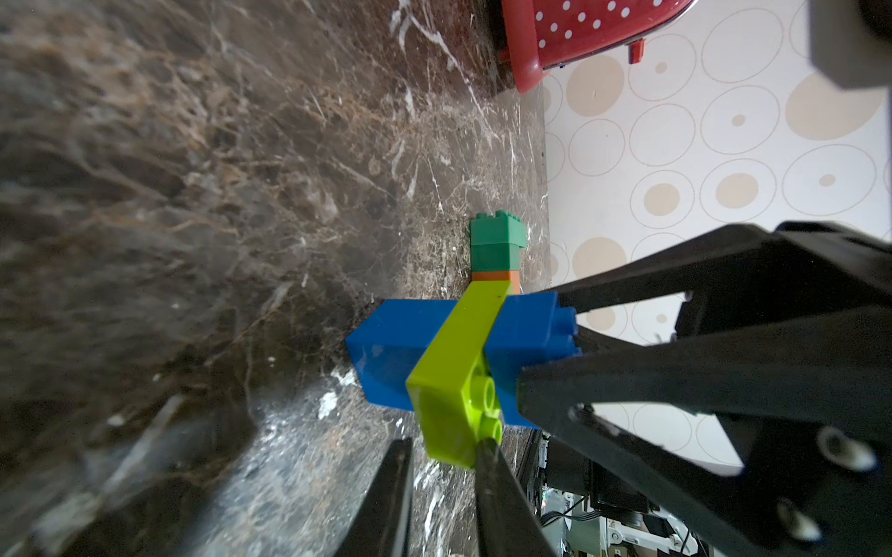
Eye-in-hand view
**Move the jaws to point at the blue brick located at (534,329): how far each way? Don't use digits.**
right twenty-nine millimetres, then up twenty-nine millimetres

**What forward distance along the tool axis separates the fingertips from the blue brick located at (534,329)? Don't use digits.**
twenty millimetres

